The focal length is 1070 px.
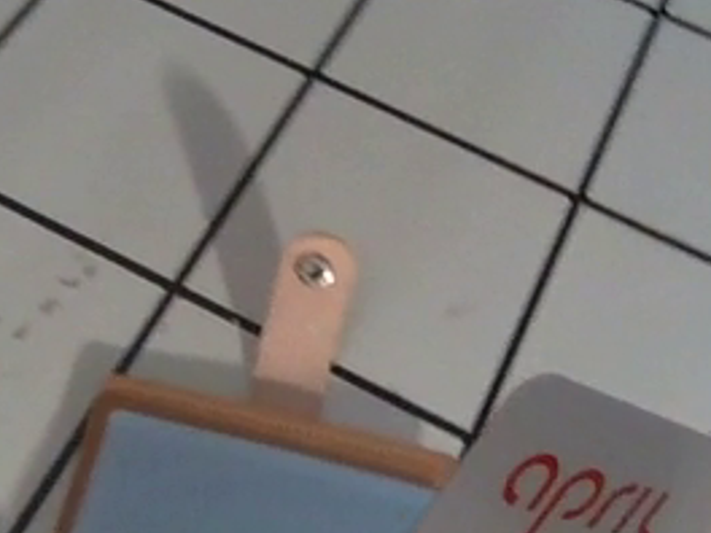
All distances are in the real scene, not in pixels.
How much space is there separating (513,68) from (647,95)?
0.050 m

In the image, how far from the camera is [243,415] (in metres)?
0.302

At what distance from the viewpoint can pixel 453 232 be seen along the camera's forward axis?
1.161 ft

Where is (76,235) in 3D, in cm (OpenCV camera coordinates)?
(-8.7, -1.0, 32.6)

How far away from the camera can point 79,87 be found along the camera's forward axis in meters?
0.355

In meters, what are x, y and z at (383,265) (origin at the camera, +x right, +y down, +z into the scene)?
(0.008, 0.000, 0.343)

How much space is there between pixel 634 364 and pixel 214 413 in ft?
0.436

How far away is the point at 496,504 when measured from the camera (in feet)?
0.267

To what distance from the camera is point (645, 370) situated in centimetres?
34.1

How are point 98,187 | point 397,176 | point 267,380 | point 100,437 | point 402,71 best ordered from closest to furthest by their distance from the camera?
point 100,437
point 267,380
point 98,187
point 397,176
point 402,71

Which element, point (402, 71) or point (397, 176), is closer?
point (397, 176)

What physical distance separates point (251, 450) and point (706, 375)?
0.148 metres

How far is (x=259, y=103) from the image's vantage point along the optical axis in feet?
1.202

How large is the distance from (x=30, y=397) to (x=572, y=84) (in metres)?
0.223

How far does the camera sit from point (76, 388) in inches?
11.81

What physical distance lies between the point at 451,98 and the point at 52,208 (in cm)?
14.5

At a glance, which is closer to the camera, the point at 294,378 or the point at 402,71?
the point at 294,378

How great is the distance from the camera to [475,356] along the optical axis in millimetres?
332

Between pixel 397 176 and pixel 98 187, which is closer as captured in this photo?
pixel 98 187

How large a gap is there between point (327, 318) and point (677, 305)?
0.386ft

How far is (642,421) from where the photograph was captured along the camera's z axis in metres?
0.083

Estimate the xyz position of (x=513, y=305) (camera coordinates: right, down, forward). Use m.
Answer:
(0.049, 0.013, 0.344)

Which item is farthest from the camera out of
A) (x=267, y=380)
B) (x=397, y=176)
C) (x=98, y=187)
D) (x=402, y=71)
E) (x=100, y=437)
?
(x=402, y=71)
